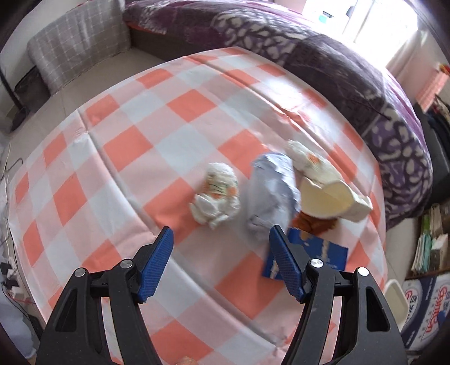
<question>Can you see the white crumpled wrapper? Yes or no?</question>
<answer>yes</answer>
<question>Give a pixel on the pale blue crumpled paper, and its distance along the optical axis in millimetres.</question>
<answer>(271, 191), 148 mm</answer>
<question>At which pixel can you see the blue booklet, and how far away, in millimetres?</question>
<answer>(323, 249), 158 mm</answer>
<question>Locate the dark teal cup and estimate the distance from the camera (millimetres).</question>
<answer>no dark teal cup in this image</answer>
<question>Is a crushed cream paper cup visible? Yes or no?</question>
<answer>yes</answer>
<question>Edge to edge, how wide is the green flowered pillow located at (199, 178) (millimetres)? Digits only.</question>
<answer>not visible</answer>
